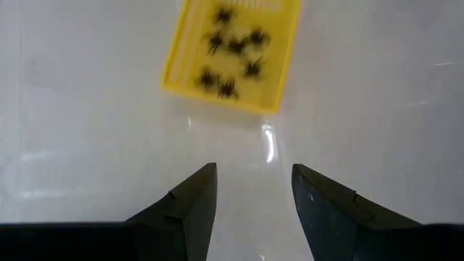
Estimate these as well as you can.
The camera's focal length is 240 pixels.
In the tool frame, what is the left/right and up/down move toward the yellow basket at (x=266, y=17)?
Right by 2.8 centimetres, up by 9.0 centimetres

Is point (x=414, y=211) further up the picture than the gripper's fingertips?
No

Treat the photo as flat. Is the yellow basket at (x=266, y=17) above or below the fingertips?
Above

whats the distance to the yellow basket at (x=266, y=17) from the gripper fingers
23.8 centimetres

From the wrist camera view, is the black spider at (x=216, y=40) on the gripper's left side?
Yes

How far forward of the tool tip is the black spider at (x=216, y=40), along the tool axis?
20.2 centimetres

